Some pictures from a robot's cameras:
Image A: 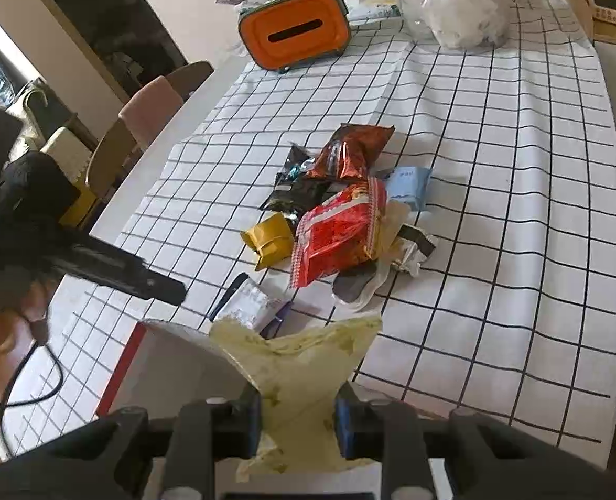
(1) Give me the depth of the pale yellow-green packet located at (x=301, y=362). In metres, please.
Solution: 0.129 meters
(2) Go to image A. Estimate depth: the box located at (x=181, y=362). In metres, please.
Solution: 0.346 meters
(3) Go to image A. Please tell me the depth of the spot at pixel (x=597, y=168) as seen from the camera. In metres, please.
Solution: 0.350 meters
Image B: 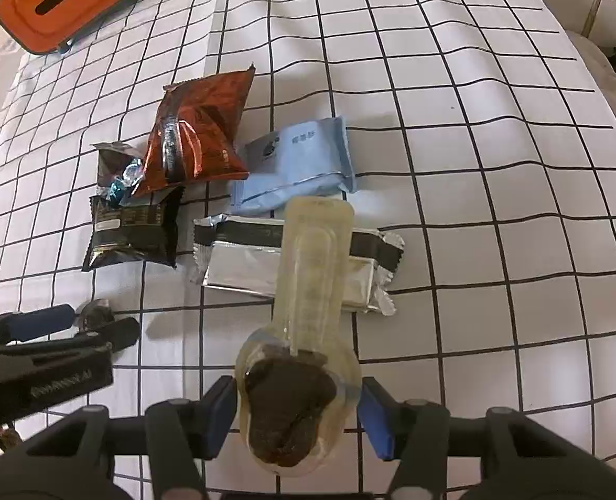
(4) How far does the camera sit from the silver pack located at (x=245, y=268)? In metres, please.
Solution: 0.221 meters
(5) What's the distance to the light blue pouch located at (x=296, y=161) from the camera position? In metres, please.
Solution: 0.239 meters
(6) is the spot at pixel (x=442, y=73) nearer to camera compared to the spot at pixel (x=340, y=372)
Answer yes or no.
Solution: no
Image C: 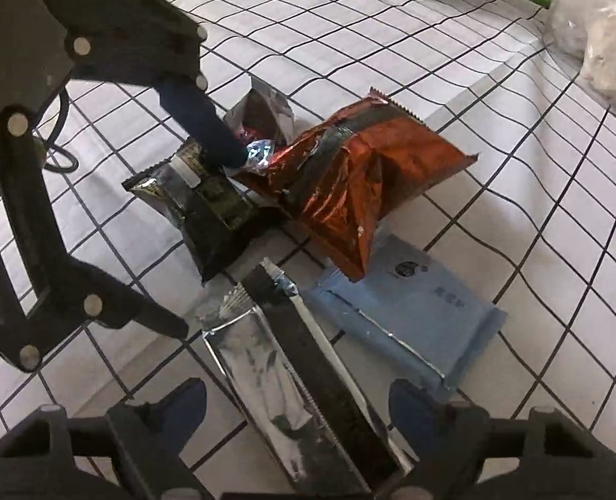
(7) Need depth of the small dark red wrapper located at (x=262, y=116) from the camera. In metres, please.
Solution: 0.200 meters
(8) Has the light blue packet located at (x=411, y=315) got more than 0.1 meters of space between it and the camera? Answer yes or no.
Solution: yes
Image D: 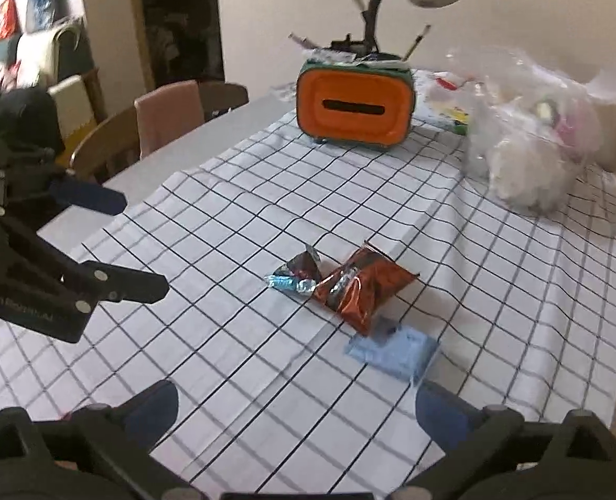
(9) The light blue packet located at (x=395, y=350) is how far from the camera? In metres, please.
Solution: 0.356 meters
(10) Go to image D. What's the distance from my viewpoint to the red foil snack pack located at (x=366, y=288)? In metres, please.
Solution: 0.375 meters
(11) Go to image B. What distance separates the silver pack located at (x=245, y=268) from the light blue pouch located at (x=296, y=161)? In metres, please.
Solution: 0.074 meters
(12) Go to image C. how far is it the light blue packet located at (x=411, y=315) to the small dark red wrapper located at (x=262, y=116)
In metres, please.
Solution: 0.126 meters
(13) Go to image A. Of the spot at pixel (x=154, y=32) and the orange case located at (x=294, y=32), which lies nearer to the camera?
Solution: the orange case located at (x=294, y=32)
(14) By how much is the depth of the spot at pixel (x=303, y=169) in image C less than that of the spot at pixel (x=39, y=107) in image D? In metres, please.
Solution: 1.197 meters
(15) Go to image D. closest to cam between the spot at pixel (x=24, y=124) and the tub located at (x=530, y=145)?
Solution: the tub located at (x=530, y=145)
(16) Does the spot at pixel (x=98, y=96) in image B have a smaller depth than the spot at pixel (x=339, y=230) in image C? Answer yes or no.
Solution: no
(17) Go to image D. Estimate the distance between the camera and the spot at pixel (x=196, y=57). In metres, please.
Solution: 3.063 meters
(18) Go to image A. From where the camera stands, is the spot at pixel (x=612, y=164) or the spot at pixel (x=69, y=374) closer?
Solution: the spot at pixel (x=612, y=164)
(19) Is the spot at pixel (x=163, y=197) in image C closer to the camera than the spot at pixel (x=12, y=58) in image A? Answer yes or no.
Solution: yes
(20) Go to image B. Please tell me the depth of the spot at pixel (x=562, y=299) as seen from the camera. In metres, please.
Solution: 0.195 meters
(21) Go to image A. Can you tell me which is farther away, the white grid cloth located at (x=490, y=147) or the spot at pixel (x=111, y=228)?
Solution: the spot at pixel (x=111, y=228)
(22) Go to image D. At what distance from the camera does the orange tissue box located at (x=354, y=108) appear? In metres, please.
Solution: 0.599 meters
